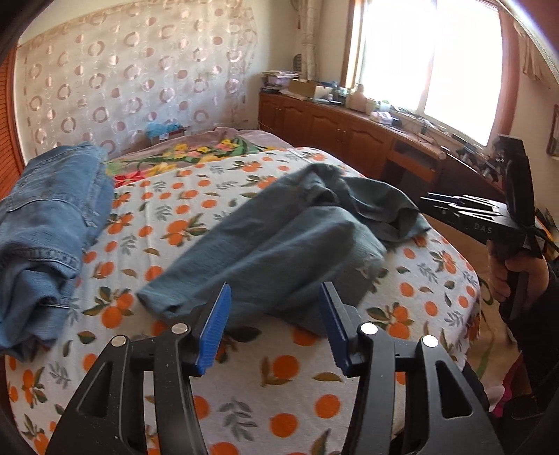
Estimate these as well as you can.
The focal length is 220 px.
Q1. How much distance lies between the surface at x=301, y=301 and the surface at x=383, y=177, point to point? Measure in metres. Use a full sentence.
A1. Between the surface at x=301, y=301 and the surface at x=383, y=177, the distance is 1.408m.

Q2. Distance of the surface at x=188, y=169 from the lens? Measure in metres. Use a full sentence.
A2. The picture puts the surface at x=188, y=169 at a depth of 0.367m.

Q3. The surface at x=301, y=301 — depth? Measure in metres. Use a full sentence.
A3. The camera sees the surface at x=301, y=301 at a depth of 0.164m.

